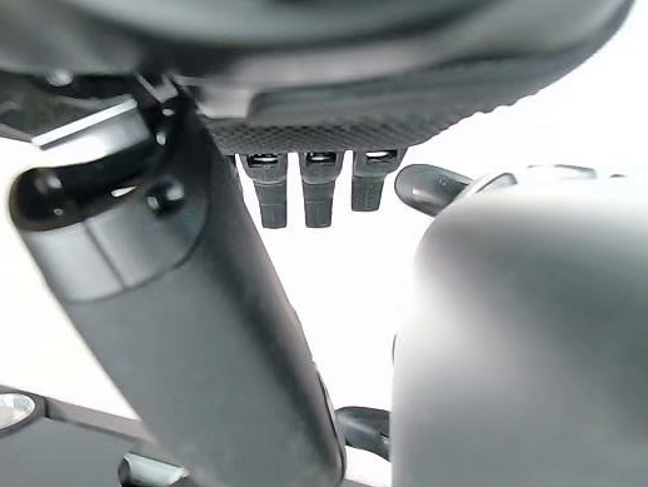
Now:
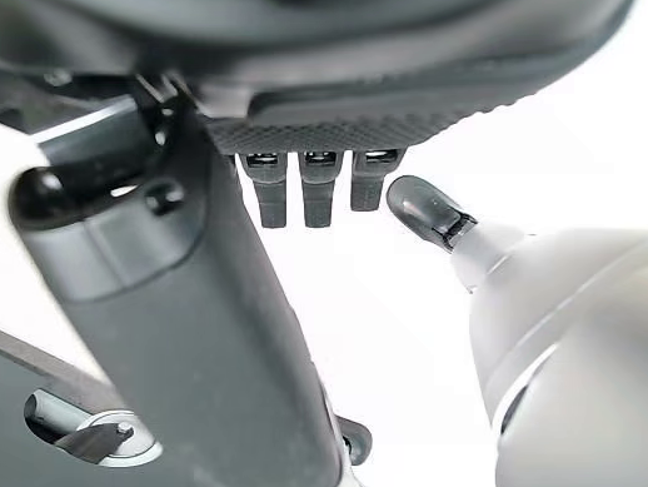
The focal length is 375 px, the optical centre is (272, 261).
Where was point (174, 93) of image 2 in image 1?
on the gripper
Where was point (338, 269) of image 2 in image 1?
[367, 274]
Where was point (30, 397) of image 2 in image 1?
[123, 462]
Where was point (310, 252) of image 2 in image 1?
[336, 265]
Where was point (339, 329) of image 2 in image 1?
[386, 332]
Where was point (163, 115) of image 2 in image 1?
on the gripper
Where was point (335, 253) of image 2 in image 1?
[360, 259]
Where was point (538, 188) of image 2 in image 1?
[547, 138]
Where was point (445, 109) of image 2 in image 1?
on the gripper
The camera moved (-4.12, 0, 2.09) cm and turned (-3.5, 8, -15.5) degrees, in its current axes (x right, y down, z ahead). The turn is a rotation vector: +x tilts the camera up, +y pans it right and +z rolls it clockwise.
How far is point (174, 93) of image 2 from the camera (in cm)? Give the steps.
Same point in image 1: it moves with the camera, so can't triangulate
Estimated depth ~ 5.6 cm
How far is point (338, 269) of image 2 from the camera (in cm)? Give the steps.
Same point in image 1: (367, 274)
Lens distortion: small
Corrected for the turn = (367, 274) rotated by (3.5, -8, 15.5) degrees = (310, 269)
Disparity in x = 310 - 338 = -28 px
Pixels from centre = 310 - 272 = 38 px
Depth = (focal length * move right - pixels from centre * move ahead) / disparity = (375 * (-4.12) - 38 * 2.09) / (-28) = (-1545 - 79.42) / (-28) = -1624.42 / (-28) = 58.0 cm
